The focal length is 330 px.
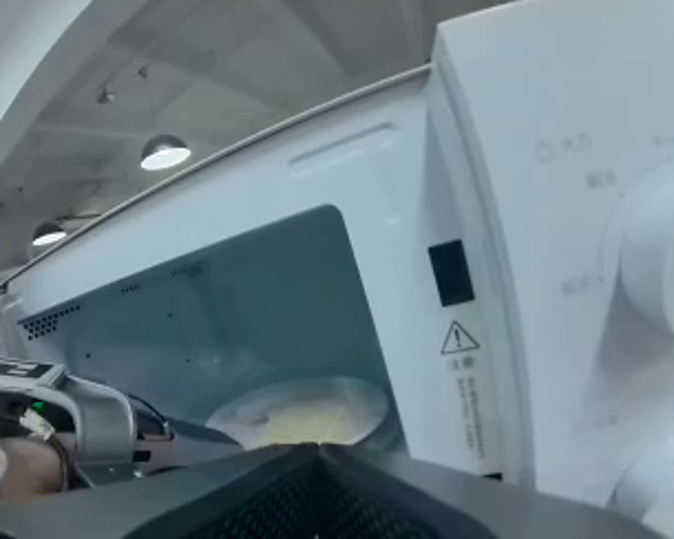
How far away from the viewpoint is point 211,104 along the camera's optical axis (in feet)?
13.52

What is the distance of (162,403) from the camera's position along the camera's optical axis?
34.0 centimetres

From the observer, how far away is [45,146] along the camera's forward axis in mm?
2983

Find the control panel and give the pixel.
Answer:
(670,263)

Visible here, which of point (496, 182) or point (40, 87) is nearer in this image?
point (496, 182)

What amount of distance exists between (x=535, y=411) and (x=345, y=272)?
318 mm

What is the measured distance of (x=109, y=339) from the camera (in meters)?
0.30

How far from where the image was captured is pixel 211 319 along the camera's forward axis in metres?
0.45

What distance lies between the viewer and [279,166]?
0.12 meters

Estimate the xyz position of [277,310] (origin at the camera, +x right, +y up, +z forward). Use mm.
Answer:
(-78, -54, 432)

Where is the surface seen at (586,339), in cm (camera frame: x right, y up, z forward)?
(6.3, -1.7, 7.3)

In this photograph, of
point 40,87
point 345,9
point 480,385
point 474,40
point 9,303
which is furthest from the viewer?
point 345,9

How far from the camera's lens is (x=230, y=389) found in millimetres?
419

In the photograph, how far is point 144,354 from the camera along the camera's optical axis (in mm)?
345

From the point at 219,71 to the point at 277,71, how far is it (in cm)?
81.1

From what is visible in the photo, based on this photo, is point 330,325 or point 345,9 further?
point 345,9

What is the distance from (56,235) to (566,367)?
5.69 m

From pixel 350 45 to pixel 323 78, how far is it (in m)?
0.76
